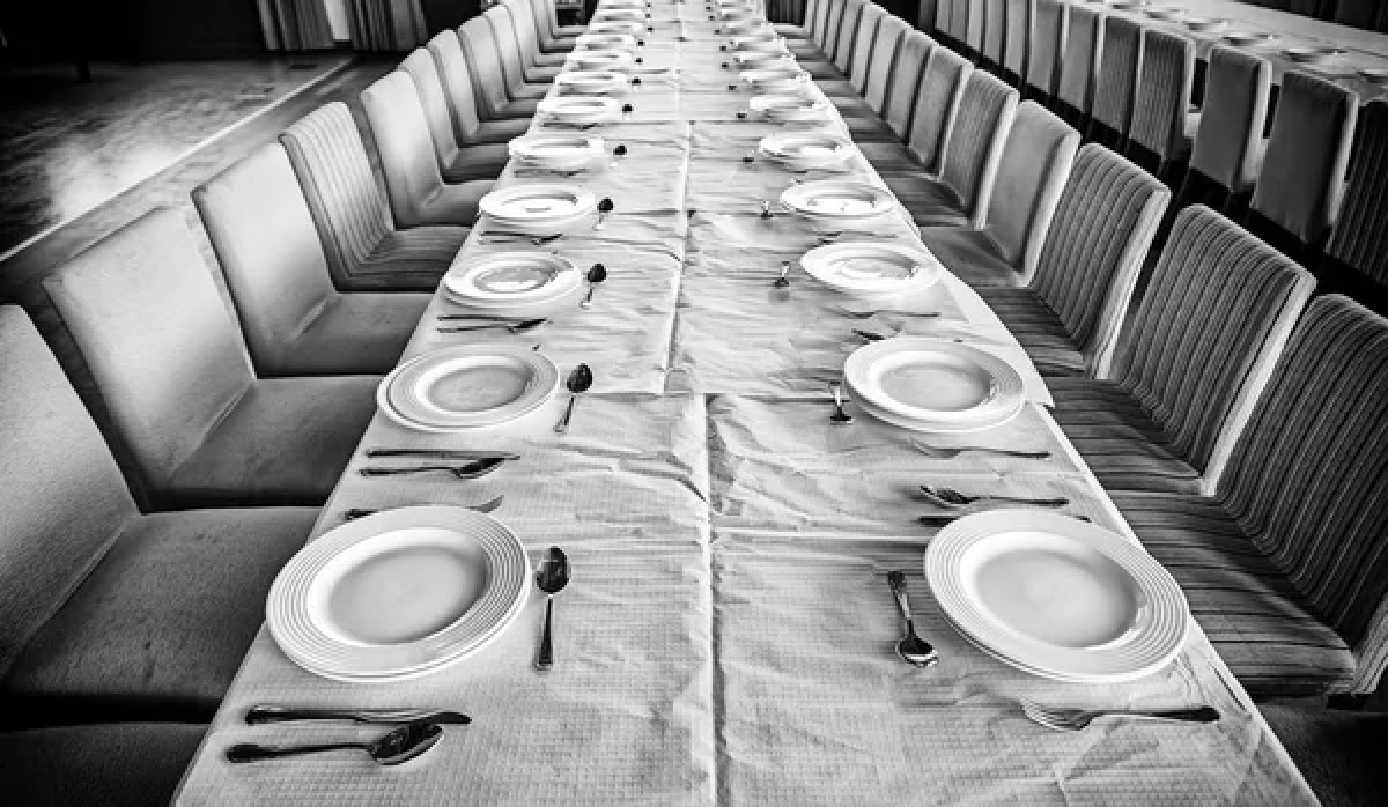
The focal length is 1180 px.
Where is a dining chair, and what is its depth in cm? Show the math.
Position in the image: (200, 378)
Endpoints: (75, 257), (322, 500)
Size in pixels = √((322 - 75)² + (500 - 257)²) = 346 px
Physical size ≈ 55.3 cm
Distance from the camera = focal length · physical size / size in pixels = 1180 · 55.3 / 346 = 188.6 cm
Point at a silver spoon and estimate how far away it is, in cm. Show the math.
Position in the image: (378, 750)
Endpoints: (227, 754), (443, 736)
Size in pixels = √((443 - 227)² + (754 - 736)²) = 217 px
Physical size ≈ 19.1 cm
Distance from the camera = focal length · physical size / size in pixels = 1180 · 19.1 / 217 = 103.9 cm
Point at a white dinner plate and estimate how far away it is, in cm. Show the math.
Position in the image: (399, 593)
Endpoints: (269, 627), (528, 563)
Size in pixels = √((528 - 269)² + (627 - 563)²) = 267 px
Physical size ≈ 26.8 cm
Distance from the camera = focal length · physical size / size in pixels = 1180 · 26.8 / 267 = 118.4 cm
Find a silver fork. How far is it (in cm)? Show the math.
Position in the image: (1088, 715)
Endpoints: (1023, 713), (1217, 715)
Size in pixels = √((1217 - 1023)² + (715 - 713)²) = 194 px
Physical size ≈ 17.5 cm
Distance from the camera = focal length · physical size / size in pixels = 1180 · 17.5 / 194 = 106.4 cm
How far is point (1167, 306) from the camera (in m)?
1.914
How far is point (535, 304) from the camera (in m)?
1.816
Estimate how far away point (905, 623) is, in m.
1.174
